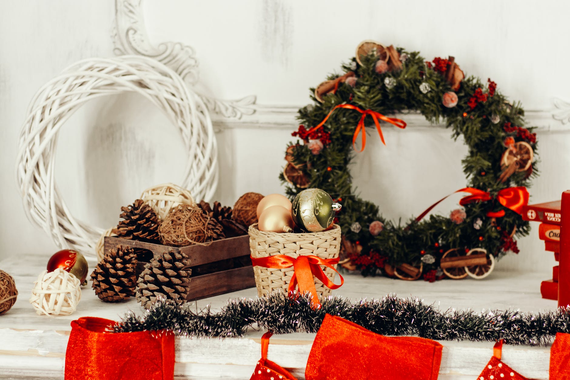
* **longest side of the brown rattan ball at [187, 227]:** 0.087 m.
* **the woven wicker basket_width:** 0.115 m.
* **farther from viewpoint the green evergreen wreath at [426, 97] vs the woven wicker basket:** The green evergreen wreath.
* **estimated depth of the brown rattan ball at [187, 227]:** 1.064 m.
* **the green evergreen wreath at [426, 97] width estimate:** 0.389 m.
